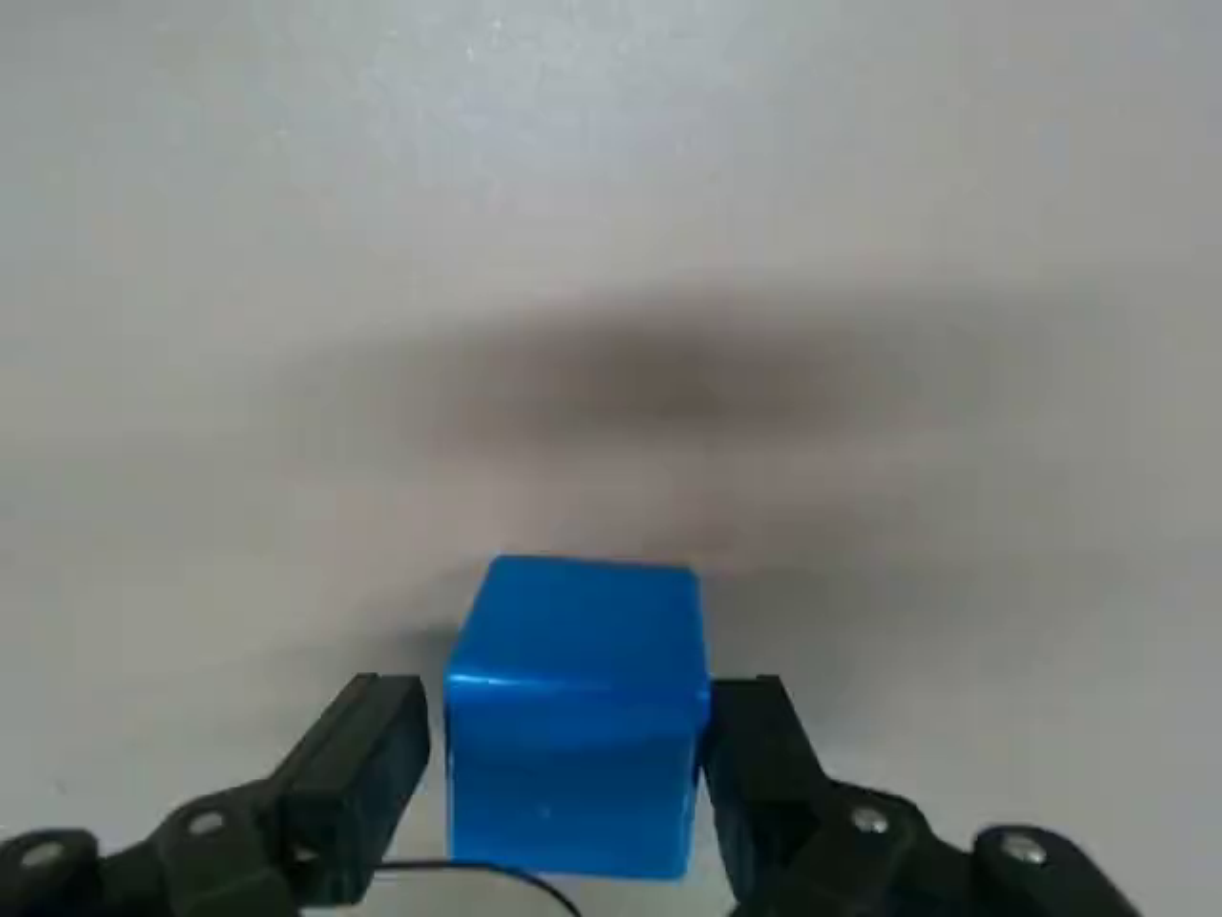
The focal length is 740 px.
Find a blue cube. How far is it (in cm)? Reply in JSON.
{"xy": [579, 669], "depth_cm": 13.6}
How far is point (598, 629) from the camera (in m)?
0.149
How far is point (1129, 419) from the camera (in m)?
0.161
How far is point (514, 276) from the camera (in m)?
0.156
